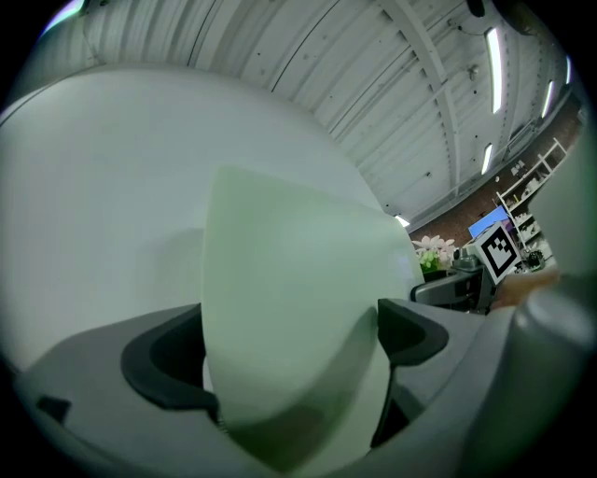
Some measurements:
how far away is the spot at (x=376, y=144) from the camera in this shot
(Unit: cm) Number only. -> 158.6
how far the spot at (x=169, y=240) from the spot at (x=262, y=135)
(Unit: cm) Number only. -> 38.9
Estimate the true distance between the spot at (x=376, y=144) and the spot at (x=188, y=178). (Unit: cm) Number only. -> 221.8
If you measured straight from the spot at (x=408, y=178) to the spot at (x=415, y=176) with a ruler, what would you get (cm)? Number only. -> 21.8
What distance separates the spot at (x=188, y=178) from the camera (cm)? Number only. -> 18.3
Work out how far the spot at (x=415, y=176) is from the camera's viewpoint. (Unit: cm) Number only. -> 229.6
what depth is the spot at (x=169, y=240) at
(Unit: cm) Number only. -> 13.6
